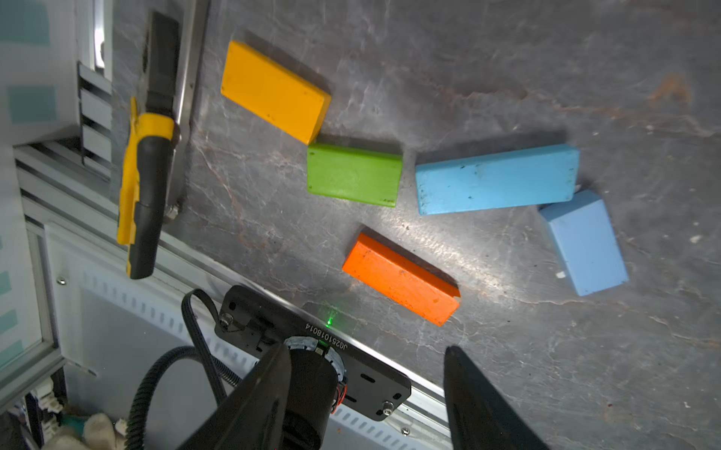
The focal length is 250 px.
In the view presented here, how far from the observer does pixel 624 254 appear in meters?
0.17

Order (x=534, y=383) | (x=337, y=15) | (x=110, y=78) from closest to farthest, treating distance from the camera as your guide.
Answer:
(x=337, y=15) → (x=110, y=78) → (x=534, y=383)

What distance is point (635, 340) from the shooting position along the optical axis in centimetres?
19.1

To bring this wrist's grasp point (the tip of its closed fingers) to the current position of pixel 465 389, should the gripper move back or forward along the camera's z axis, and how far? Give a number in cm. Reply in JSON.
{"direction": "back", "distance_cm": 2.0}

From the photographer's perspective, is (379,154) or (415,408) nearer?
(379,154)

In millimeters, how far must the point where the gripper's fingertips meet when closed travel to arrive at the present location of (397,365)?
177

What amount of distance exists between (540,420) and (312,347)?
23.0cm

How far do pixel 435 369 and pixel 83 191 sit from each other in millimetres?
358

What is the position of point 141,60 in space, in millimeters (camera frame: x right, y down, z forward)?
(-150, -100, 169)

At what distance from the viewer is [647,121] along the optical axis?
13.6cm

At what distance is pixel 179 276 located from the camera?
247mm

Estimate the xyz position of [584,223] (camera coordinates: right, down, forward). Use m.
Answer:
(0.132, 0.003, 0.150)

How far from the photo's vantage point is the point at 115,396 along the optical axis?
372 millimetres

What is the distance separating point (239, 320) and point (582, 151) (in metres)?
0.30

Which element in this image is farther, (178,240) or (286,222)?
(178,240)

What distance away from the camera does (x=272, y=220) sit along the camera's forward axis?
20.3cm

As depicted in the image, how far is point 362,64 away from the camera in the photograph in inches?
5.82

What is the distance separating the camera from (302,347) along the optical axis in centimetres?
24.1

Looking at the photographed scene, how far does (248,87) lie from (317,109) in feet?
0.14

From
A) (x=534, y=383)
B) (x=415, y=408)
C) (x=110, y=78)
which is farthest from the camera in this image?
(x=415, y=408)

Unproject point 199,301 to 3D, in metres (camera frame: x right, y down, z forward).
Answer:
(-0.166, 0.079, 0.255)

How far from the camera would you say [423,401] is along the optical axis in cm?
26.0

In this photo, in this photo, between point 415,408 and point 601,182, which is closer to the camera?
point 601,182

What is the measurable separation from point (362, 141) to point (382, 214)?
5.1 centimetres

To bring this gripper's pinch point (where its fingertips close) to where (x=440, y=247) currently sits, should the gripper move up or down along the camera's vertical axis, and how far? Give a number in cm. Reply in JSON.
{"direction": "up", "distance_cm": 3.0}

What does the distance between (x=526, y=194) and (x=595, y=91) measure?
59 millimetres

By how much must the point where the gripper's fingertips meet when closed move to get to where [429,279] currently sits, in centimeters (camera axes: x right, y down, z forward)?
(4.9, -0.7, 9.3)
